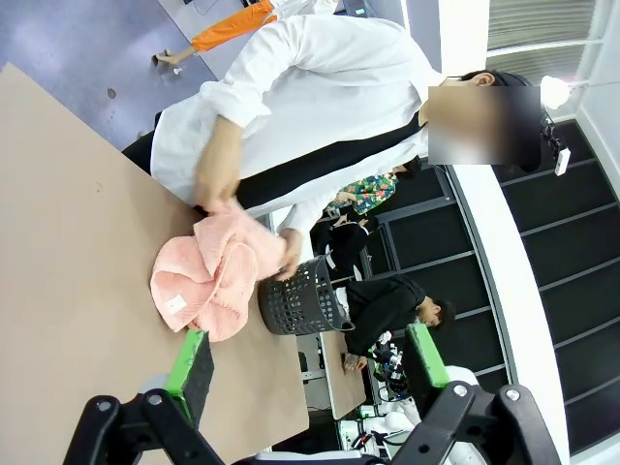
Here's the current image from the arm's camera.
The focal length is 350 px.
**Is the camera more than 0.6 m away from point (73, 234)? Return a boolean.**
False

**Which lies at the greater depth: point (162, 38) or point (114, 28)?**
Point (162, 38)

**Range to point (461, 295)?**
4.43 m

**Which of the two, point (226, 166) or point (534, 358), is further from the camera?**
Point (534, 358)

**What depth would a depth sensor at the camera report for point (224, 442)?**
0.65 m

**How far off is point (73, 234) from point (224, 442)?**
0.52 m

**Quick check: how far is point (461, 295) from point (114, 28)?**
4.83 m

